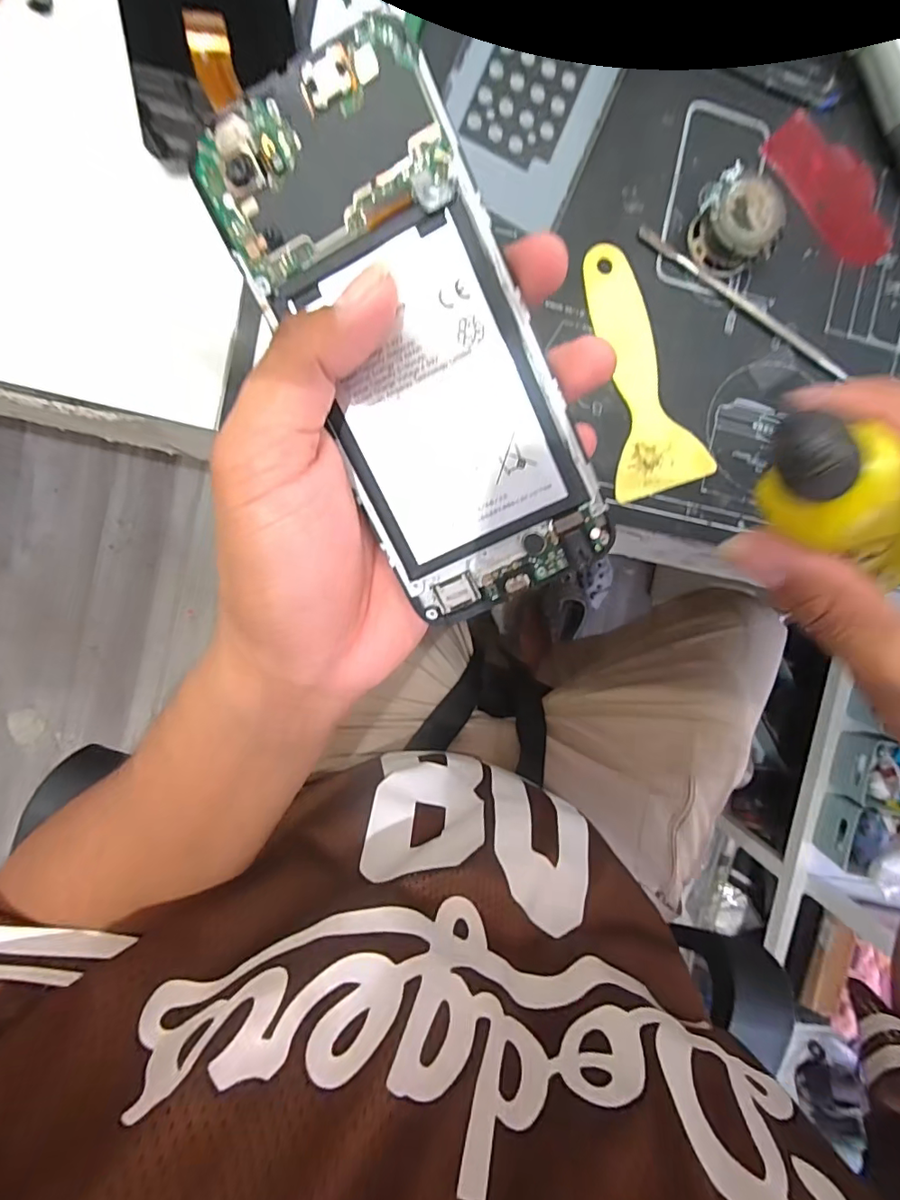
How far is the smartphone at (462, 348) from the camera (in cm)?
16.2
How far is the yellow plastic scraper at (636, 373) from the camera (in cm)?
26.8
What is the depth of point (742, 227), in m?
0.24
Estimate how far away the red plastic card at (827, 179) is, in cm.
27.4
